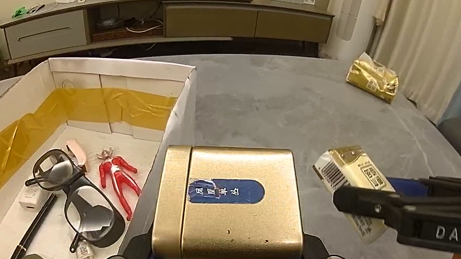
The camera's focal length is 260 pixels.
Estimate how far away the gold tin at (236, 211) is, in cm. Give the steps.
Physical span: about 5.0 cm
Opposite edges: (155, 209), (300, 214)
Span in pixels = sqrt((300 - 155)^2 + (214 - 209)^2) = 145 px
Depth = focal length * physical span / span in pixels = 260 * 5.0 / 145 = 9.0 cm
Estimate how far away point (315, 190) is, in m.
0.32
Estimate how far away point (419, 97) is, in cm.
146.2
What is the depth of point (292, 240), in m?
0.08
